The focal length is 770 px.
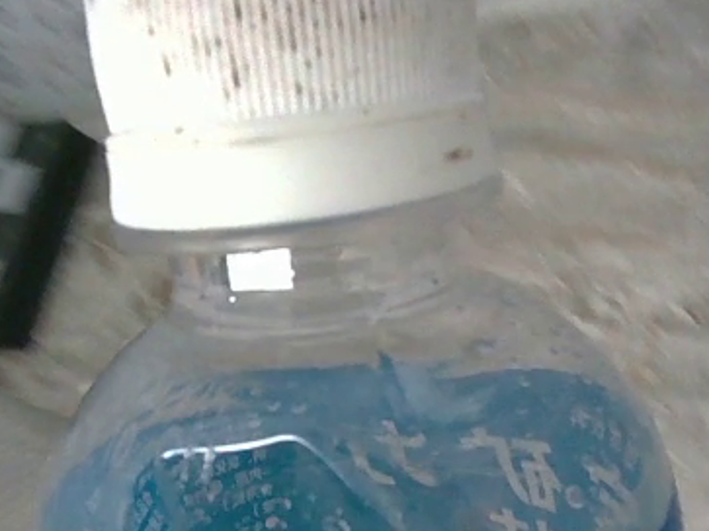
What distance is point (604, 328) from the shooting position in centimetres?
40.1

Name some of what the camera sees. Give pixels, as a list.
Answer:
- white-capped bottle (354, 500)

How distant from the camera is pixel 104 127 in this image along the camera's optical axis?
2.141 ft

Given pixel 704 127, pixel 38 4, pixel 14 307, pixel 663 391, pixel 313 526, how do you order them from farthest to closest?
pixel 38 4 > pixel 14 307 > pixel 704 127 > pixel 663 391 > pixel 313 526

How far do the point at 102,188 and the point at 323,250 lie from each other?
58.0cm

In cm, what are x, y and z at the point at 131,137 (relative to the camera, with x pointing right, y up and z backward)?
(-2.1, 1.2, -7.4)

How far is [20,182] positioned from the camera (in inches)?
23.51

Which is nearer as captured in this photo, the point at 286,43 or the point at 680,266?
the point at 286,43

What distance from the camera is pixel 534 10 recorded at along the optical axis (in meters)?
0.509

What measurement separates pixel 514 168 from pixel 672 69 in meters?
0.108

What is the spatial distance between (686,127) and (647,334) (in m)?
0.125

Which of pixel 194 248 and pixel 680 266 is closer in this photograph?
pixel 194 248

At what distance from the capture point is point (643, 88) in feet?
1.476

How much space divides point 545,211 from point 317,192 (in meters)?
0.392

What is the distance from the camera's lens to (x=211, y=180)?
0.071 metres

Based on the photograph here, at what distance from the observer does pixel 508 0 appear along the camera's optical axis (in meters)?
0.525

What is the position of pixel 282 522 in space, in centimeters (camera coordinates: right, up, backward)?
(-0.6, -2.0, -5.9)

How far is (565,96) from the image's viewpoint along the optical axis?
471 mm
